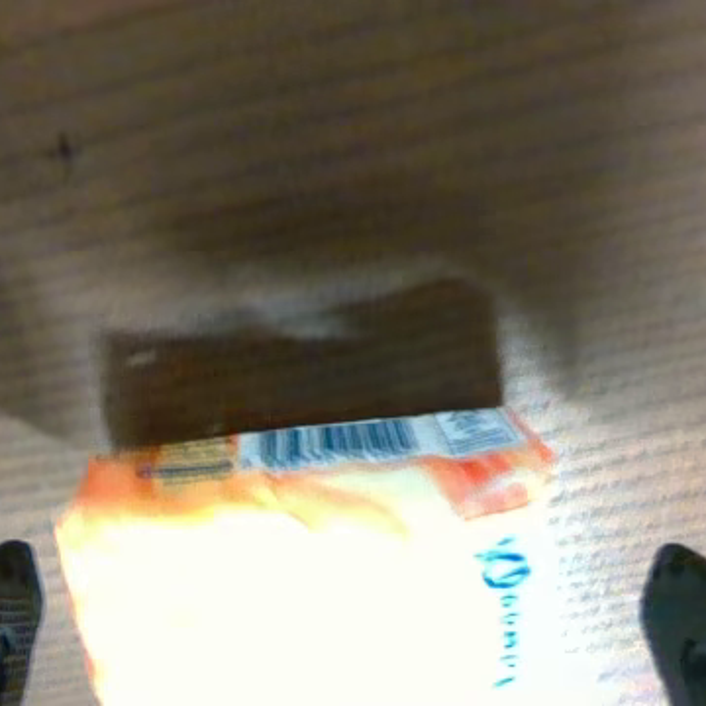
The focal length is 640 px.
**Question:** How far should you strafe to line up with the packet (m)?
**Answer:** left: 0.004

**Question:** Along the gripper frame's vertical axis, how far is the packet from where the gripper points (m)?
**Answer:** up: 0.008

